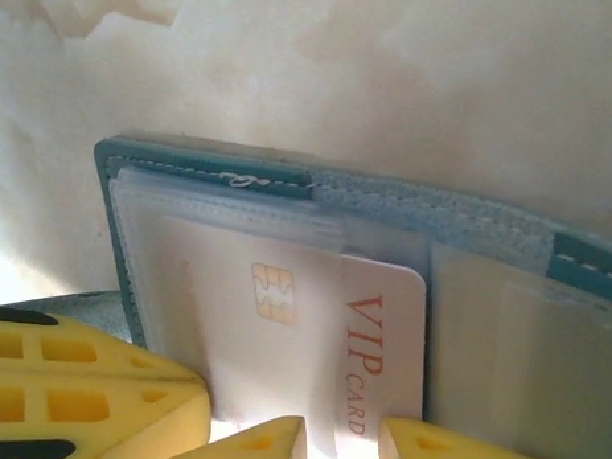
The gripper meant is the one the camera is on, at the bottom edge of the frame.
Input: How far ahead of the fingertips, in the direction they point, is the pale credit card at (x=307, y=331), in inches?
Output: Approximately 0.3 inches.
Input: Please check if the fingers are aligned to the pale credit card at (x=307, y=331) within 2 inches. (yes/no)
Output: Yes.
